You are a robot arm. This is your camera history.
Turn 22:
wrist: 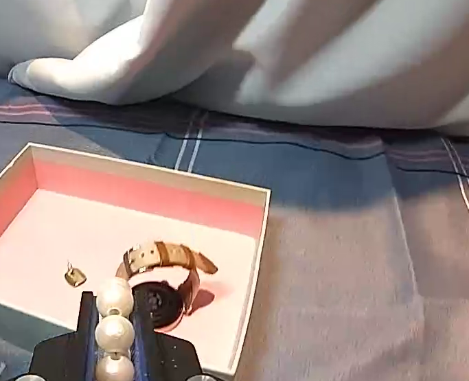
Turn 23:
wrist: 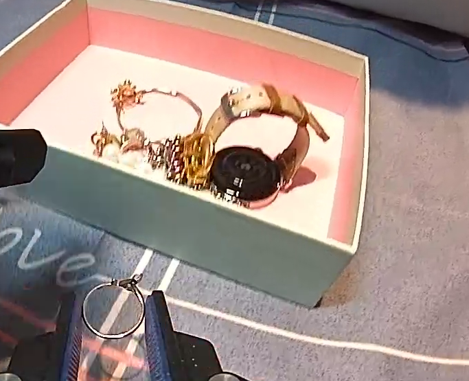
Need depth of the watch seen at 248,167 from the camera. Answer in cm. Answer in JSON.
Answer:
{"answer_cm": 23}
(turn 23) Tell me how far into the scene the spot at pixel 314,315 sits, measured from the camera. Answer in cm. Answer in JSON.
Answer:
{"answer_cm": 19}
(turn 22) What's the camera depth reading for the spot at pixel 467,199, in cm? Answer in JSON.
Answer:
{"answer_cm": 40}
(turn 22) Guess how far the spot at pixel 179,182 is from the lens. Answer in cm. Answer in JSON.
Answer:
{"answer_cm": 32}
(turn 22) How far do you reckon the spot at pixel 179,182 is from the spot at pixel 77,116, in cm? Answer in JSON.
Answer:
{"answer_cm": 20}
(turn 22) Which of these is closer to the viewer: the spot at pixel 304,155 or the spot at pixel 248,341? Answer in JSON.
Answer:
{"answer": "spot at pixel 248,341"}
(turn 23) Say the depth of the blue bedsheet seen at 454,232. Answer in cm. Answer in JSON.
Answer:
{"answer_cm": 22}
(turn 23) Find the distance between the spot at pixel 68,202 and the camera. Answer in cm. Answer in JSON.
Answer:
{"answer_cm": 19}
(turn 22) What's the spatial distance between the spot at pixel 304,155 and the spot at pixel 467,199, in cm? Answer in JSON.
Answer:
{"answer_cm": 19}
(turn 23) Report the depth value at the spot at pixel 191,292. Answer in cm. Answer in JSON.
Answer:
{"answer_cm": 18}
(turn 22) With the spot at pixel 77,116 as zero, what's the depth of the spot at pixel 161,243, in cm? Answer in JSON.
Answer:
{"answer_cm": -21}
